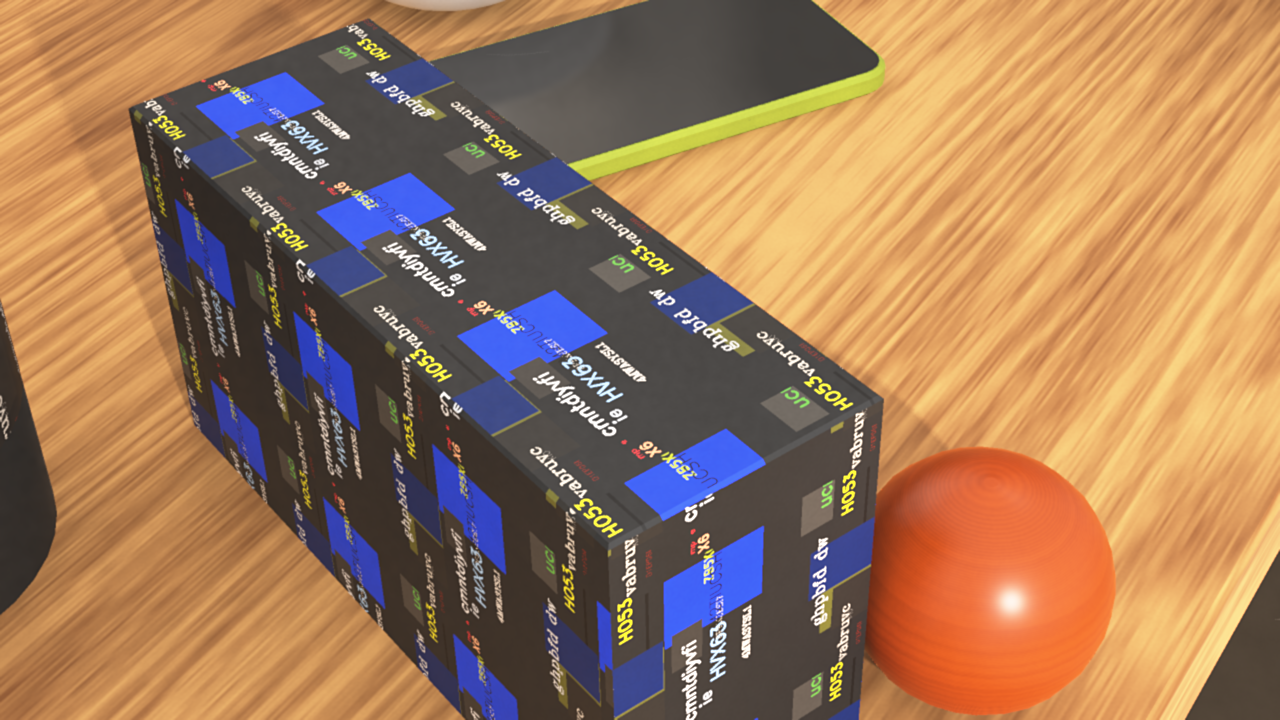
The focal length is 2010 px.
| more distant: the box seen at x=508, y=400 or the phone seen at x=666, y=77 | The phone |
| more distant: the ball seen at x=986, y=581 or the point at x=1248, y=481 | The point at x=1248, y=481 |
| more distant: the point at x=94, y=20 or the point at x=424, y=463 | The point at x=94, y=20 |
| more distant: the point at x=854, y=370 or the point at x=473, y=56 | The point at x=473, y=56 |
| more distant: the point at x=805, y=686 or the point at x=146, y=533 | The point at x=146, y=533 |
